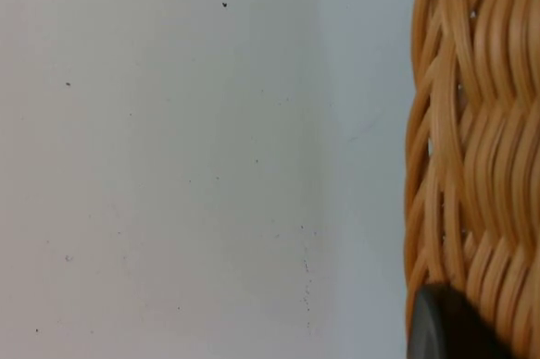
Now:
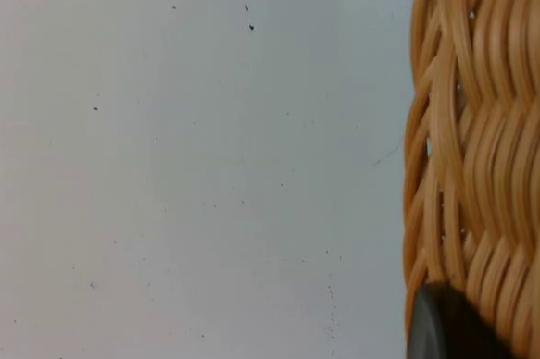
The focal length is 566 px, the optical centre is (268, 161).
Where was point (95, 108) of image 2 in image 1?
[67, 84]
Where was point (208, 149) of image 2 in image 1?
[182, 125]
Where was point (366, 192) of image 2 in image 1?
[340, 169]
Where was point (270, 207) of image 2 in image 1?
[244, 183]
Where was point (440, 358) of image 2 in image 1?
on the gripper
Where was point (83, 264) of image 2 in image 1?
[58, 238]
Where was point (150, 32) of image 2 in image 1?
[122, 9]
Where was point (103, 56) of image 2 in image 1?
[75, 33]
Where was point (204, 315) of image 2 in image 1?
[179, 289]
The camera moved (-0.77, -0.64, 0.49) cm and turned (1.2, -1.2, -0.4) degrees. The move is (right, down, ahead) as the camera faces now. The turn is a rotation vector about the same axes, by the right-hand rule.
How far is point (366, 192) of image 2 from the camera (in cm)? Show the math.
Same point in image 1: (340, 169)
Lens distortion: small
Corrected for the turn = (340, 169) rotated by (-1.2, 1.2, 0.4) degrees = (352, 181)
Shift in x = 352 - 366 = -14 px
Pixels from centre = 352 - 268 = 84 px
Depth = (focal length × move right - pixels from centre × move ahead) / shift = (566 × (-0.77) - 84 × 0.49) / (-14) = (-435.82 - 41.16) / (-14) = -476.98 / (-14) = 34.1 cm
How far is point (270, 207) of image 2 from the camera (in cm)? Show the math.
Same point in image 1: (244, 183)
Lens distortion: small
Corrected for the turn = (244, 183) rotated by (-1.2, 1.2, 0.4) degrees = (256, 195)
Shift in x = 256 - 270 = -14 px
Pixels from centre = 256 - 268 = -12 px
Depth = (focal length × move right - pixels from centre × move ahead) / shift = (566 × (-0.77) - (-12) × 0.49) / (-14) = (-435.82 - (-5.88)) / (-14) = -429.94 / (-14) = 30.7 cm
